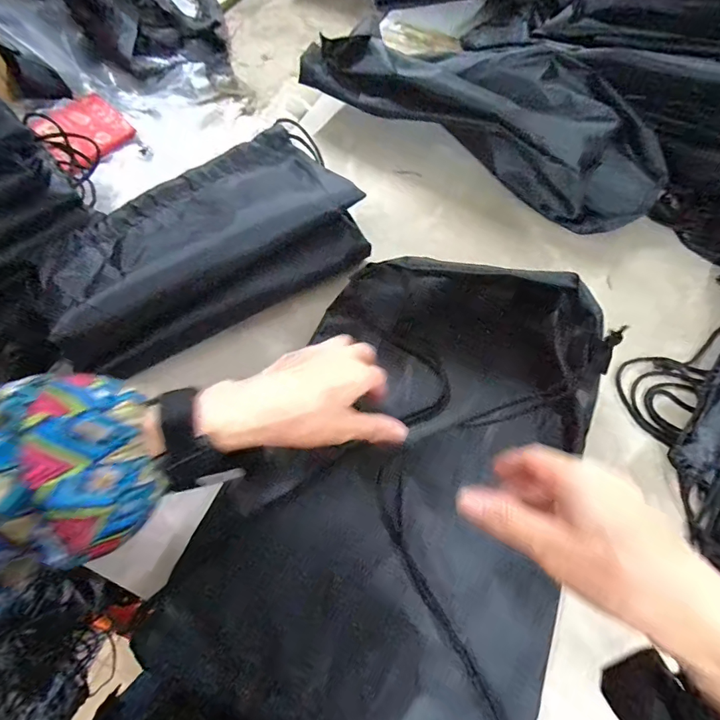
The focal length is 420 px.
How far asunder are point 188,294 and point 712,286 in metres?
0.549

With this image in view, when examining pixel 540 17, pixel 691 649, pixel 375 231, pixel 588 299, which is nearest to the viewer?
pixel 691 649

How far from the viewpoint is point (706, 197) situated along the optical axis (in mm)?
455

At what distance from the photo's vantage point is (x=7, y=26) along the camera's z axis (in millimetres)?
508

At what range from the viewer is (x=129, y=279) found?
1.146 ft

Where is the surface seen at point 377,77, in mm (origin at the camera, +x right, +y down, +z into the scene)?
(21, -317, 472)

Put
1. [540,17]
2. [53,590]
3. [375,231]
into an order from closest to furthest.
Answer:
[375,231], [540,17], [53,590]

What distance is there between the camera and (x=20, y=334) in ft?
1.372

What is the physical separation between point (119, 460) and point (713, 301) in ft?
1.876

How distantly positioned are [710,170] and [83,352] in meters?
0.642

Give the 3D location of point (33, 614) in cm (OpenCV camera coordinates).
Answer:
(-44.8, 35.0, 57.6)

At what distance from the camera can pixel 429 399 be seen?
38.4 centimetres

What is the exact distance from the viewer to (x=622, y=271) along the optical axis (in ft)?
1.524

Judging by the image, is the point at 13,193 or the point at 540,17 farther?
the point at 540,17

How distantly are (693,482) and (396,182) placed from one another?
1.415 feet

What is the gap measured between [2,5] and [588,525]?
2.615 feet

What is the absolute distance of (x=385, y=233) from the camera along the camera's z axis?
1.564 feet

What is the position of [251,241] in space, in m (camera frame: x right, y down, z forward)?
(-0.099, -0.108, 0.386)

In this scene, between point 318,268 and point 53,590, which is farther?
point 53,590

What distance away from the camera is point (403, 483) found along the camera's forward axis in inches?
13.99

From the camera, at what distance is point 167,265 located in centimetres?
36.0

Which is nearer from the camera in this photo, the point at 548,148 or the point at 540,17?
the point at 548,148

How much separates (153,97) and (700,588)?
0.725 m
